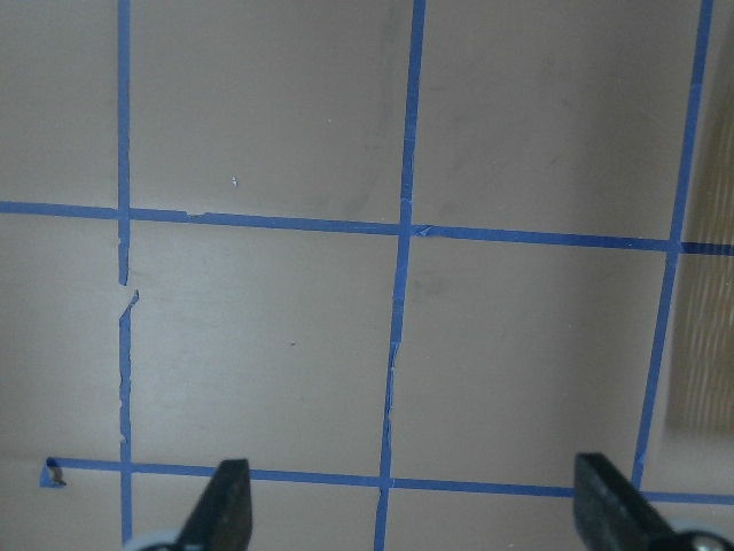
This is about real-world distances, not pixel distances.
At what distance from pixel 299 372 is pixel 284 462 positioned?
0.294ft

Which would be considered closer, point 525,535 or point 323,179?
point 323,179

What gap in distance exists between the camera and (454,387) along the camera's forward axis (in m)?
0.490

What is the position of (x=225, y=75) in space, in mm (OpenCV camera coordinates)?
(-120, -167, 444)

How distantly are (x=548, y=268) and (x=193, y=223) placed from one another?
12.37 inches

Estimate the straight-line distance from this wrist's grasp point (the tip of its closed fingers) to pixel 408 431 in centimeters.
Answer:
34.9

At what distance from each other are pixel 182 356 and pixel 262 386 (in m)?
0.076

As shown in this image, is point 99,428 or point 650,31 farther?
point 99,428

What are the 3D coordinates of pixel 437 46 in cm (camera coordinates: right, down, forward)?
(5.6, -18.9, 44.0)

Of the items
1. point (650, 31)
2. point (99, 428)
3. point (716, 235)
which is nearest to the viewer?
point (650, 31)

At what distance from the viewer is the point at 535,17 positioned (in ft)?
1.431

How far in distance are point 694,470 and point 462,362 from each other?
0.247 m

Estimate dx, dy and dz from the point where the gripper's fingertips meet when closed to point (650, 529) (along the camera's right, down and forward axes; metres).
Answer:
(0.046, -0.005, -0.051)

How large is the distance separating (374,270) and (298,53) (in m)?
0.192

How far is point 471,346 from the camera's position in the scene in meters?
0.483

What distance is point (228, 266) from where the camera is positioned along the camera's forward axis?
0.471 meters

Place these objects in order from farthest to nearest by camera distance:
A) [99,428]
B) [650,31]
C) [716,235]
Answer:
[99,428] → [716,235] → [650,31]

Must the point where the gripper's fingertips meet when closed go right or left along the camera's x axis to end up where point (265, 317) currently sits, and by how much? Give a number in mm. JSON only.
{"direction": "left", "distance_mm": 105}

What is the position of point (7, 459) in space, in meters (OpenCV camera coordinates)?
(-0.344, 0.175, 0.503)

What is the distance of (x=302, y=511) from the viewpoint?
0.511 m

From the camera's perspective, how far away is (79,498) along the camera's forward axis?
1.671 feet

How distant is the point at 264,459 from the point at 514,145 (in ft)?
1.193

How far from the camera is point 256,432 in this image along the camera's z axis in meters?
0.497

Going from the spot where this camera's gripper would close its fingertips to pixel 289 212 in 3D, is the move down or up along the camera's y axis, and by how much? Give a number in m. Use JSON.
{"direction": "up", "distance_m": 0.112}

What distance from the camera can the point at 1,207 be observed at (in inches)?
18.21

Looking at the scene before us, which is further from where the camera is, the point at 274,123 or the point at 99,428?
the point at 99,428

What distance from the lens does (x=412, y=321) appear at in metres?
0.480
